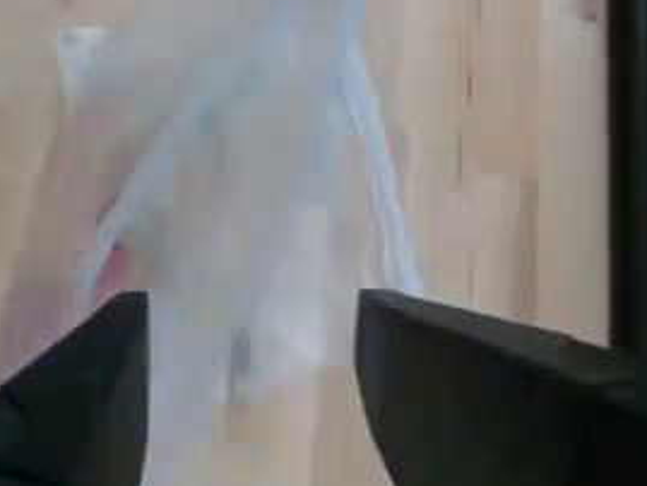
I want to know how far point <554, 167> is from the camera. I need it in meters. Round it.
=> 0.45m.
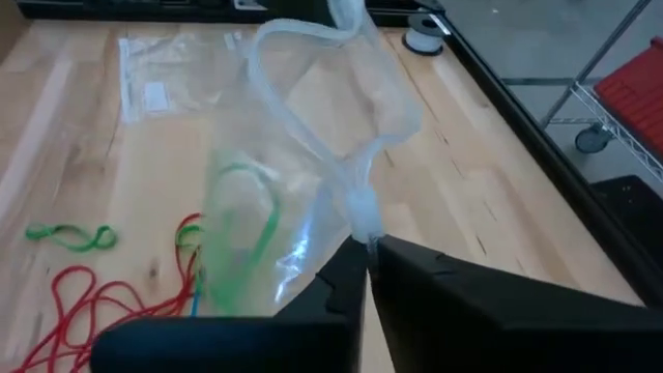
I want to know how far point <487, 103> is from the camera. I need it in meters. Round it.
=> 0.46m.
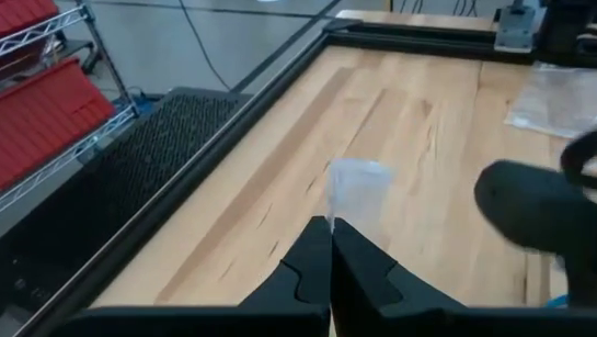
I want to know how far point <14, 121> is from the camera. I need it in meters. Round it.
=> 1.01m.
